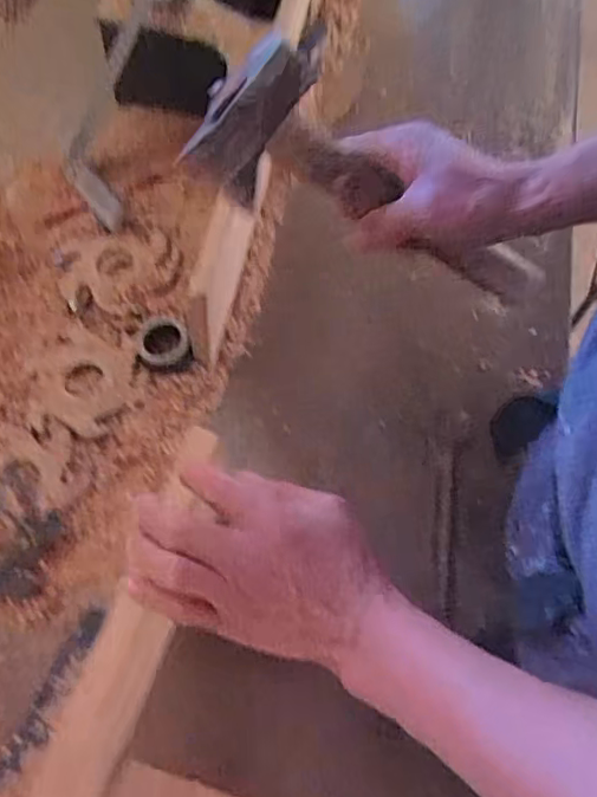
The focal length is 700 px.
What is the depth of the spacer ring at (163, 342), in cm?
62.7
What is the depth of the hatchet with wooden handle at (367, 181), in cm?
47.4
